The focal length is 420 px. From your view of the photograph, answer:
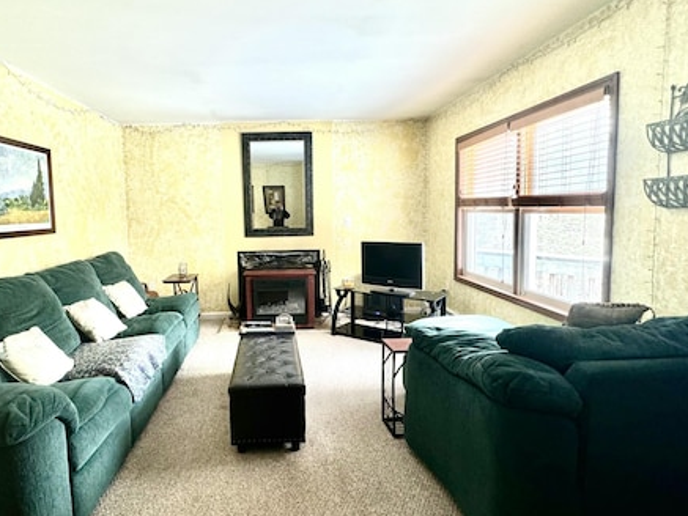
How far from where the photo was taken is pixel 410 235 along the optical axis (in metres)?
5.53

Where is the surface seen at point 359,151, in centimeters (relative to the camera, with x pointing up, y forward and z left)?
(135, 529, -15)

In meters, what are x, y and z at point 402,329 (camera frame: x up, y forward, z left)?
(-0.74, 4.51, -0.56)

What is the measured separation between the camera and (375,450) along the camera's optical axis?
2441 millimetres

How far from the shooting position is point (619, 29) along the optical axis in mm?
2486

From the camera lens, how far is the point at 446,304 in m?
4.76

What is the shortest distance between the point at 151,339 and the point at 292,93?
99.5 inches

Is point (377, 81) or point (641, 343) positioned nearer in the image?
point (641, 343)

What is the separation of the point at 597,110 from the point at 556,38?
2.03 feet

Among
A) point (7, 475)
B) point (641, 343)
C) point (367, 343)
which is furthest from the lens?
point (367, 343)

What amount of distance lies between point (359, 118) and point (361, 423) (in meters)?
3.67

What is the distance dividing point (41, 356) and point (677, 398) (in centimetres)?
286

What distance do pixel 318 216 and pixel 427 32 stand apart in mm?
2894

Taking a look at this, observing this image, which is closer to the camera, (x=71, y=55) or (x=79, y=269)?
(x=71, y=55)

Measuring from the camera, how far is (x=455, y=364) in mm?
1879

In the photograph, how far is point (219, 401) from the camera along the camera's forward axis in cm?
292

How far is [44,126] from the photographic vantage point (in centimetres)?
316

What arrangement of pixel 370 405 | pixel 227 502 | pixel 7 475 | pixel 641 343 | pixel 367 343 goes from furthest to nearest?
pixel 367 343, pixel 370 405, pixel 227 502, pixel 641 343, pixel 7 475

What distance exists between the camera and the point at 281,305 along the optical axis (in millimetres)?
4976

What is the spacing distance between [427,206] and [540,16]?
2996 mm

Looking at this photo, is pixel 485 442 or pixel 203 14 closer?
pixel 485 442

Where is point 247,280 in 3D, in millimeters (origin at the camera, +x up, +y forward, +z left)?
(-266, 4785, 1165)

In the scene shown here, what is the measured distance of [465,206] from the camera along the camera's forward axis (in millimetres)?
4468
